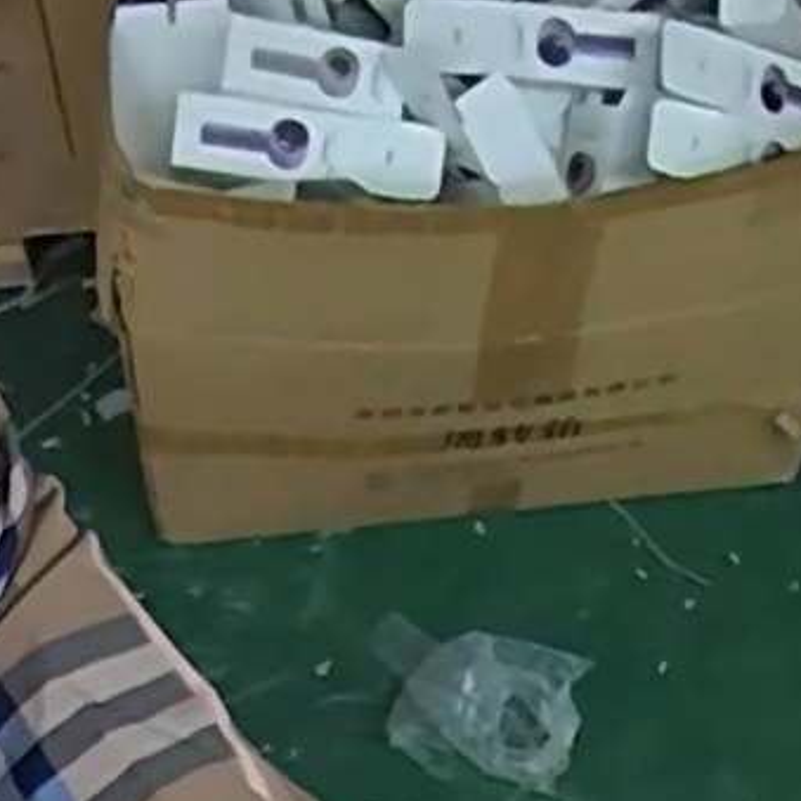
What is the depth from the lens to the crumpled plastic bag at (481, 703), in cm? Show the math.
Edges: (375, 627), (587, 672)
Actual size parallel to the image plane ≈ 23.9 cm
Apparent size = √((587 - 375)² + (672 - 627)²) = 217 px
Focal length ≈ 1380 px
Distance = focal length × actual size / apparent size = 1380 × 23.9 / 217 = 152.0 cm
